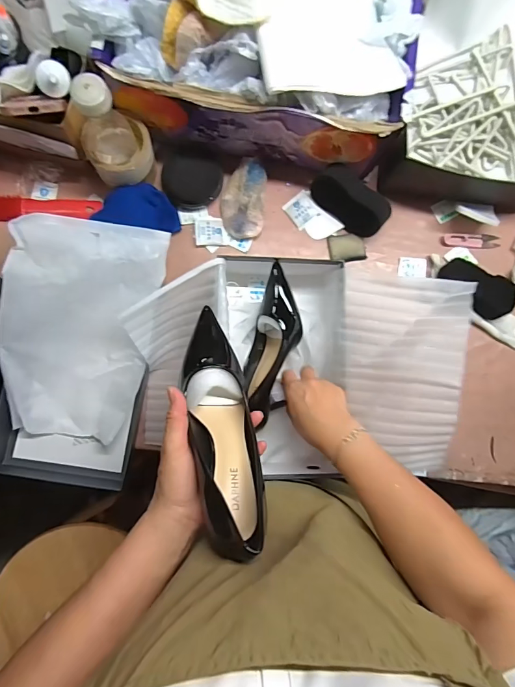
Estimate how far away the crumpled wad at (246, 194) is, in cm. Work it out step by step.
Edge pixels: (246, 159), (239, 240)
Actual size across the line of sight ≈ 12.8 cm
Size in pixels = √((246 − 239)² + (240 − 159)²) = 81 px
Focal length ≈ 390 px
Distance = focal length × actual size / size in pixels = 390 × 12.8 / 81 = 61.6 cm
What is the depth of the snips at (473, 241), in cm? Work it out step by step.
Edge pixels: (440, 241), (500, 241)
Actual size across the line of sight ≈ 10.1 cm
Size in pixels = 500 − 440 = 60 px
Distance = focal length × actual size / size in pixels = 390 × 10.1 / 60 = 65.7 cm
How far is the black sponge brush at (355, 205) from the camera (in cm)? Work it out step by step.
Edge pixels: (317, 174), (381, 227)
Actual size across the line of sight ≈ 13.1 cm
Size in pixels = √((381 − 317)² + (227 − 174)²) = 83 px
Distance = focal length × actual size / size in pixels = 390 × 13.1 / 83 = 61.6 cm
